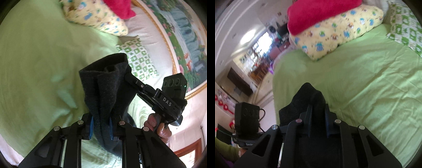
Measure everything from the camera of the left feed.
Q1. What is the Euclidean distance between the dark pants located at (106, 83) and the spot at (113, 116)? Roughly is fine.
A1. ~0.04 m.

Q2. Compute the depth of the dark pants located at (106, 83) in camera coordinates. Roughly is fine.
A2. ~0.08 m.

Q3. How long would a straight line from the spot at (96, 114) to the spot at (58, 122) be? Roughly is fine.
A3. ~0.07 m.

